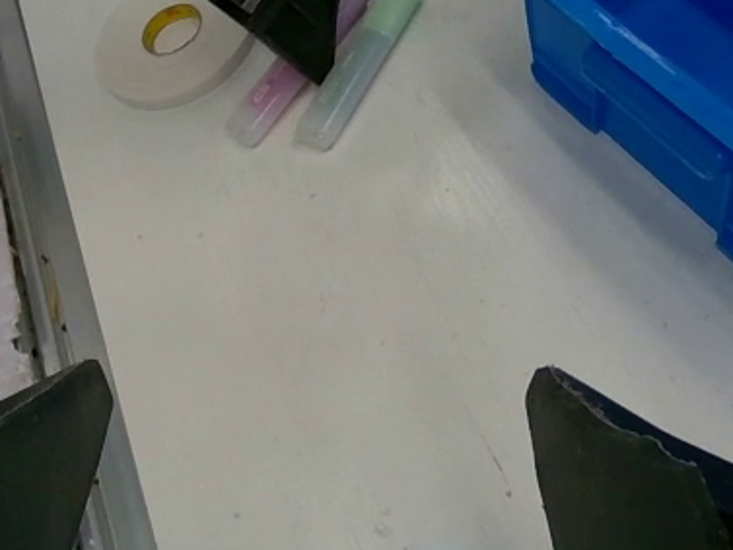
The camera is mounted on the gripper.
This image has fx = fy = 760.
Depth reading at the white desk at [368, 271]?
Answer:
About 37.8 cm
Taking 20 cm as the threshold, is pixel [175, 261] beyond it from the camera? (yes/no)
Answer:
Yes
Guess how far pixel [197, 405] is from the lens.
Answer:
About 37.0 cm
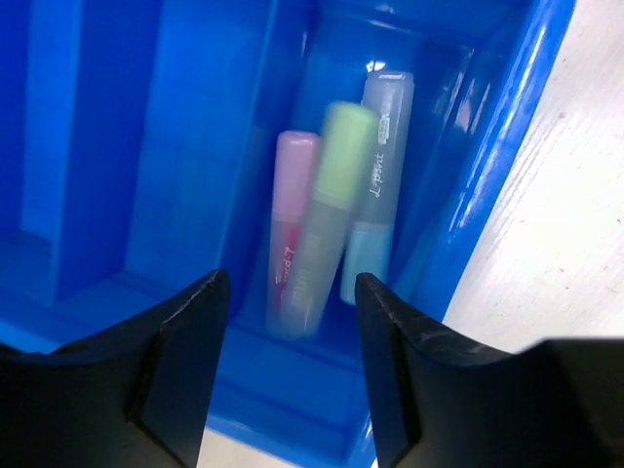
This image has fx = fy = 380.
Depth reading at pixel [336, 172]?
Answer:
About 17.4 cm
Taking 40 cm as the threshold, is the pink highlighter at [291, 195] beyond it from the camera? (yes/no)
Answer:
No
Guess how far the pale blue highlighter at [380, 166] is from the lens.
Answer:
About 17.9 cm
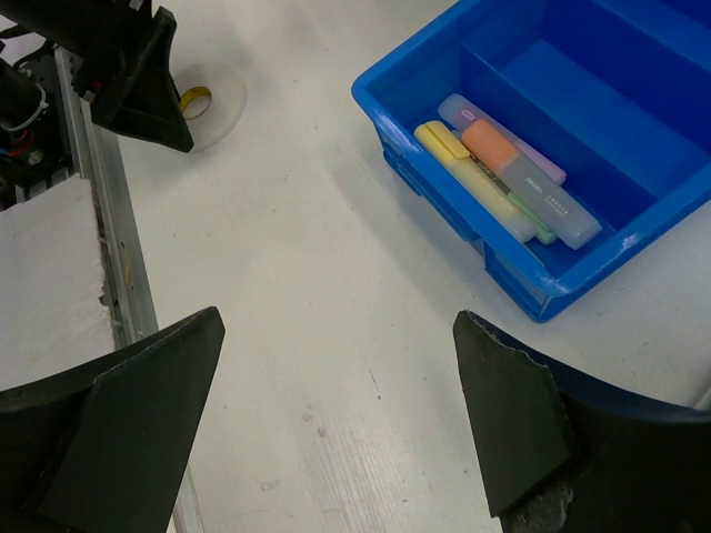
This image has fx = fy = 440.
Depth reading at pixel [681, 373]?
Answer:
About 26.3 cm
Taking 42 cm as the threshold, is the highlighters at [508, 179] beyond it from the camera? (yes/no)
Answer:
No
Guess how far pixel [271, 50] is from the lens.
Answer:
About 45.5 cm
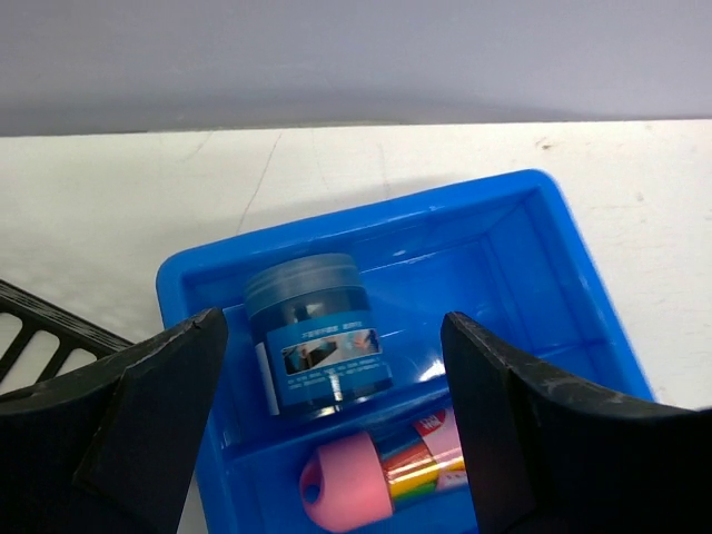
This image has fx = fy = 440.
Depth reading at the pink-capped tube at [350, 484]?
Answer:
About 20.3 cm
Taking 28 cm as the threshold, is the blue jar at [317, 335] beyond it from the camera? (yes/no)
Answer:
No
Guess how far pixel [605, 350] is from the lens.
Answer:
About 20.2 cm
